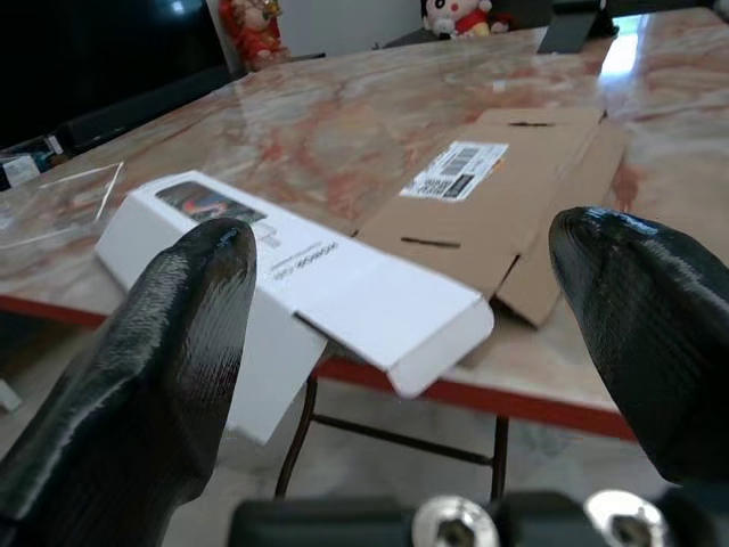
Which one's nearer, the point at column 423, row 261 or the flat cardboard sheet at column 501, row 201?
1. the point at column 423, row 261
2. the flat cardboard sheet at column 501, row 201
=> 1.
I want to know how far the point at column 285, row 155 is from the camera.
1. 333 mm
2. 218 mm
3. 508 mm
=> 3.
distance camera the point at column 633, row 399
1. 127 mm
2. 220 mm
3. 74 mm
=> 3.
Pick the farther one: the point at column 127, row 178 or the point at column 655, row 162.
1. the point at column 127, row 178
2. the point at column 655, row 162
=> 1.
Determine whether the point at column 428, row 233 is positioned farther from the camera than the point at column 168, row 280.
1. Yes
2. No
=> 1.
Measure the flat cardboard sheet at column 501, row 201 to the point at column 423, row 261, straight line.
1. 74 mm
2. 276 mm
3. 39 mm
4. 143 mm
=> 1.
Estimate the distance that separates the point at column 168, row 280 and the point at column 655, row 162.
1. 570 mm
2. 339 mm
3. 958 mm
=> 2.
